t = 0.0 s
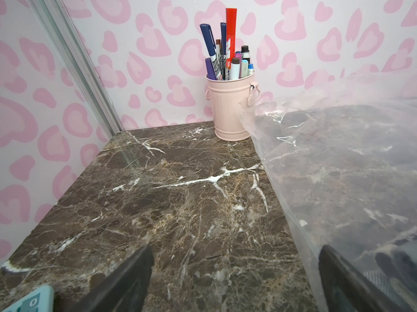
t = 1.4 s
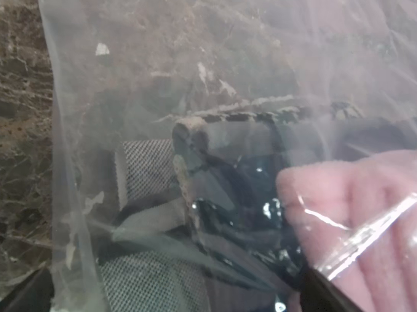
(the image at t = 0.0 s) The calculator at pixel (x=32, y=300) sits 20.8 cm from the gripper's fingertips.
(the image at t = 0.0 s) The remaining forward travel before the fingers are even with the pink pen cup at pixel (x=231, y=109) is 27.8 cm.
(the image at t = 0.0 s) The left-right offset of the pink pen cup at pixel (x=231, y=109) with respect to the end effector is 0.5 cm to the left.
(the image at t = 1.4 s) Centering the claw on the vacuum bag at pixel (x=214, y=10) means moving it 3.6 cm to the right and 8.0 cm up.
